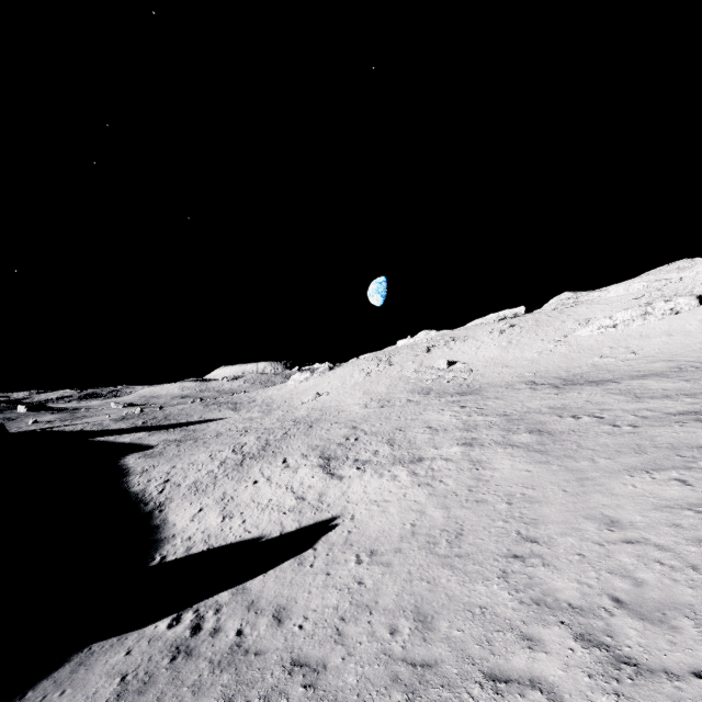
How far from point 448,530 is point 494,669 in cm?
636

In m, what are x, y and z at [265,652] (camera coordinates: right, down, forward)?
(-2.03, 7.19, 8.38)

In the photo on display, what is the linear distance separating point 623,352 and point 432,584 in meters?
39.6

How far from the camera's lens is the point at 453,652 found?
680cm

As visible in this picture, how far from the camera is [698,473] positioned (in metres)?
11.1

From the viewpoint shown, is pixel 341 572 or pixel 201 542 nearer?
pixel 341 572

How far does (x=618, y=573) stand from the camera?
7602mm

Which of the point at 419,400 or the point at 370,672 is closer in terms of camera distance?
the point at 370,672

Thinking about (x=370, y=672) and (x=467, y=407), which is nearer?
(x=370, y=672)

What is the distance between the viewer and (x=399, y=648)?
7289 millimetres

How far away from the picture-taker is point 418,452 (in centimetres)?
2261

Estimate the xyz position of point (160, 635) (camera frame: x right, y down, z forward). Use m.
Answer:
(-5.61, 8.39, 10.35)

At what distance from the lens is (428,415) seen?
31469 mm

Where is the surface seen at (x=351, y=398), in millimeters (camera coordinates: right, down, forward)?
(80, 6967, 51250)

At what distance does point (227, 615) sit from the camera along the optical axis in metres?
10.6

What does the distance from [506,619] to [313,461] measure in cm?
2038

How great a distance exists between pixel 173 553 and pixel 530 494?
15932 millimetres

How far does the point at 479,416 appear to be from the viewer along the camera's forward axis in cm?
2686

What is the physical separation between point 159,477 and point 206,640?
23178 mm

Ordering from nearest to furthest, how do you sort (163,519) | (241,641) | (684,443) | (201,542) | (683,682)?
(683,682)
(241,641)
(684,443)
(201,542)
(163,519)

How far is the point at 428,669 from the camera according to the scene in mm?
6492

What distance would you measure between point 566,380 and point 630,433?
19663 millimetres

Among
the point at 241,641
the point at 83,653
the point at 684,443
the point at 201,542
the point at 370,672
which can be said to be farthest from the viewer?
the point at 201,542
